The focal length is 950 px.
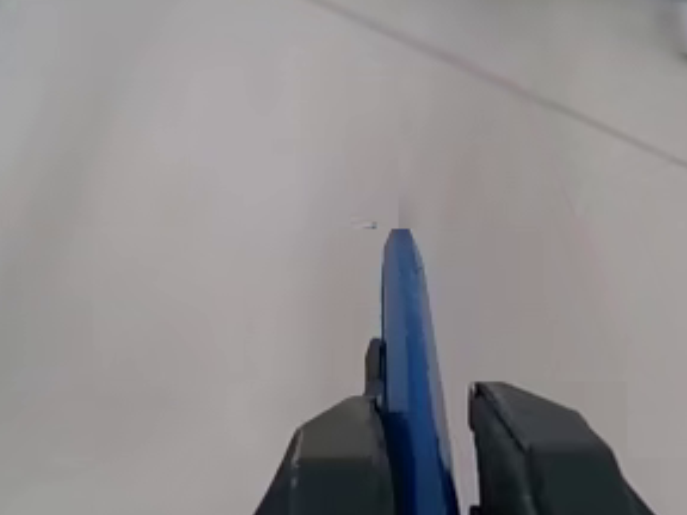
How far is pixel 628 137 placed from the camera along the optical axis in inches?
13.61

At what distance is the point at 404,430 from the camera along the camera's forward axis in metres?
0.085

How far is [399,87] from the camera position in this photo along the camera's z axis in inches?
16.59

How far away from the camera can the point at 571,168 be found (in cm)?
34.8

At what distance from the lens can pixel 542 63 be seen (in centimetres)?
39.0

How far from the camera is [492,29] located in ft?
1.371

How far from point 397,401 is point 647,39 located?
1.049 ft

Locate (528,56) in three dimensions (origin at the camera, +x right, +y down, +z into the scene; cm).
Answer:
(7.7, -8.3, 39.7)

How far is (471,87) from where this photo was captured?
400 millimetres

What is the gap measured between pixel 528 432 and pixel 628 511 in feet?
0.037

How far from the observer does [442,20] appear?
1.436 feet

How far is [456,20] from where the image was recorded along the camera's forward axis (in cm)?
43.3

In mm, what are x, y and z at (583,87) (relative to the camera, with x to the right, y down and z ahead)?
(94, -66, 371)

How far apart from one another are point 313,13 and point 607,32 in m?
0.164

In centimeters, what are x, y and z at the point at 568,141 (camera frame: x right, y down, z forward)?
(8.5, -4.3, 35.6)
